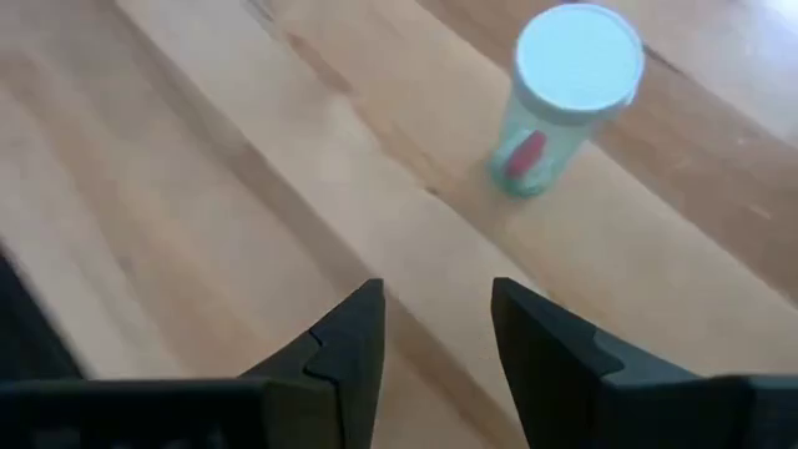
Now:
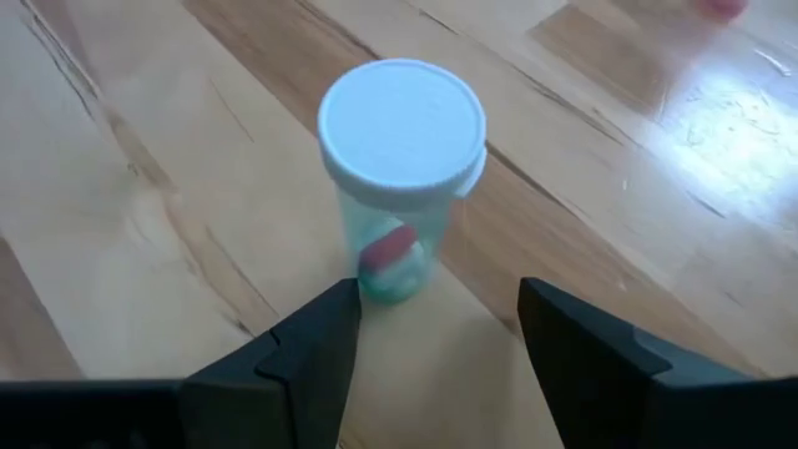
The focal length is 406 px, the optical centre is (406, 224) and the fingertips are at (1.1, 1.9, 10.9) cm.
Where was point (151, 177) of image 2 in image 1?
[337, 85]
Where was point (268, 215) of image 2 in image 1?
[437, 108]
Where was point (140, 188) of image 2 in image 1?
[331, 94]
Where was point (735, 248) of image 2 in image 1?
out of view
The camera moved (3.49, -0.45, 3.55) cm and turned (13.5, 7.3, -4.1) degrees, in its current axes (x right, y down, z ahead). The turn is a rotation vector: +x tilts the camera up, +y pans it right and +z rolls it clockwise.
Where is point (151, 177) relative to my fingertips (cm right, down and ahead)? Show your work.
Same point in image 1: (337, 85)
Lens distortion: small
Without the rotation = (337, 85) rotated by (-13.5, -7.3, 4.1) degrees = (294, 177)
Parallax in x = 294 - 151 = 143 px
Pixels from centre = 294 - 406 = -112 px
Depth = (focal length * move right - pixels from centre * move ahead) / parallax = (406 * 3.49 - (-112) * 3.55) / 143 = (1416.94 - (-397.6)) / 143 = 1814.54 / 143 = 12.7 cm
Right of the camera = (x - centre x) * depth / focal length = (151 - 406) * 12.7 / 406 = -8.0 cm
Down from the camera = (y - centre y) * depth / focal length = (177 - 224) * 12.7 / 406 = -1.5 cm
From the fingertips = (right, down, depth) - fingertips = (-8.0, -1.5, 12.7) - (1.1, 1.9, 10.9) = (-9.1, -3.4, 1.8) cm
Between the fingers? no
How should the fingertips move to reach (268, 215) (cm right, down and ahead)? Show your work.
Same point in image 1: (437, 108)
Lens distortion: small
Without the rotation = (437, 108) rotated by (-13.5, -7.3, 4.1) degrees = (389, 207)
Parallax in x = 389 - 268 = 121 px
Pixels from centre = 389 - 406 = -17 px
Depth = (focal length * move right - pixels from centre * move ahead) / parallax = (406 * 3.49 - (-17) * 3.55) / 121 = (1416.94 - (-60.35)) / 121 = 1477.29 / 121 = 12.2 cm
Right of the camera = (x - centre x) * depth / focal length = (268 - 406) * 12.2 / 406 = -4.1 cm
Down from the camera = (y - centre y) * depth / focal length = (215 - 224) * 12.2 / 406 = -0.3 cm
From the fingertips = (right, down, depth) - fingertips = (-4.1, -0.3, 12.2) - (1.1, 1.9, 10.9) = (-5.2, -2.2, 1.3) cm
Between the fingers? no
